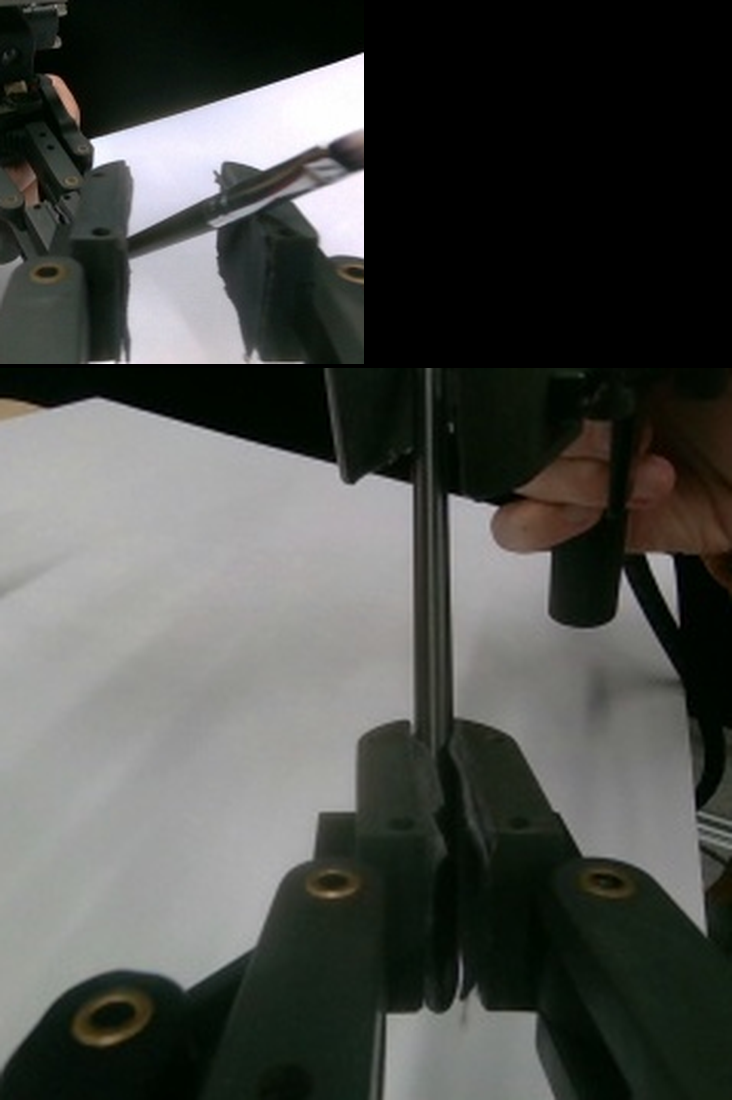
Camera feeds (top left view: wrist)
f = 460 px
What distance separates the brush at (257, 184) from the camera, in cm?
about 7.4 centimeters

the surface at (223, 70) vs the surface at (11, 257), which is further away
the surface at (223, 70)

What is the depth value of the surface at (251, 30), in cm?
about 93.9 centimeters

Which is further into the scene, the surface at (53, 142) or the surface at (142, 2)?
the surface at (142, 2)

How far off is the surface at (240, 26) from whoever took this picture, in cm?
about 92.9 centimeters

